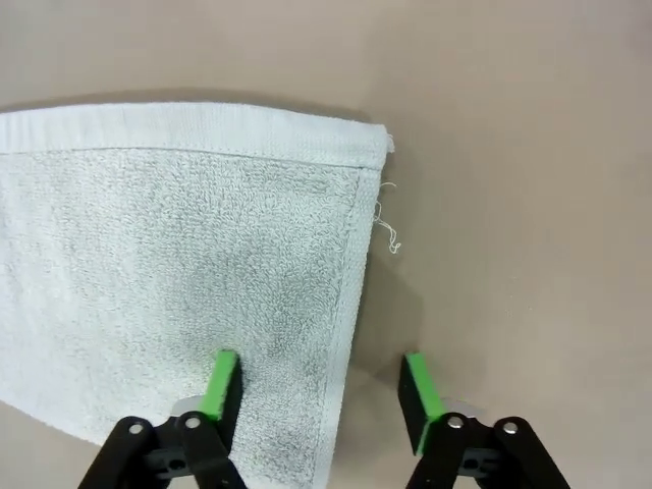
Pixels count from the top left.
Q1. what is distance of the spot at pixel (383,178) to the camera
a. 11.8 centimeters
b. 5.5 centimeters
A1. a.

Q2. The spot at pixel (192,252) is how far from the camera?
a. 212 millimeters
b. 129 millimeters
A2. b.

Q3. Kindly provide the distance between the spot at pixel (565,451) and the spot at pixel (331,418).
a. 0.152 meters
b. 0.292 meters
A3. a.

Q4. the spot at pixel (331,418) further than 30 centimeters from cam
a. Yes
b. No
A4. b.

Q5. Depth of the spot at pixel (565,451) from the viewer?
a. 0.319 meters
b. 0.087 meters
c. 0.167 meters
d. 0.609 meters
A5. c.

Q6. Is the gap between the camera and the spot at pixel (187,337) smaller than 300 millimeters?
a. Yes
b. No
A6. a.

